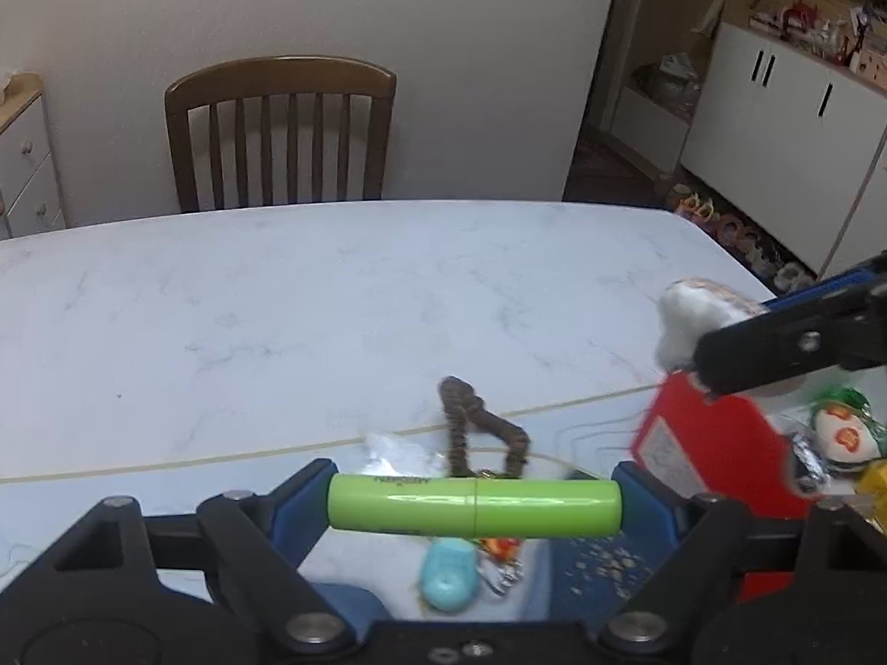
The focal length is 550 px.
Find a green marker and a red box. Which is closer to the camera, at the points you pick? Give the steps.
Green marker: at (474, 507), depth: about 14.1 cm
Red box: at (712, 451), depth: about 28.6 cm
Comparison: 14.1 < 28.6
Closer: green marker
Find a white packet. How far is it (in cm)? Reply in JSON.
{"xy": [392, 456], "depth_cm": 33.4}
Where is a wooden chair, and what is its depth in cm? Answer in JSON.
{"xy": [279, 131], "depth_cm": 102.1}
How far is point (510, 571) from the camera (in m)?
0.285
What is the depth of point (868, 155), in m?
1.604
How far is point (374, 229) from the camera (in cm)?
52.8
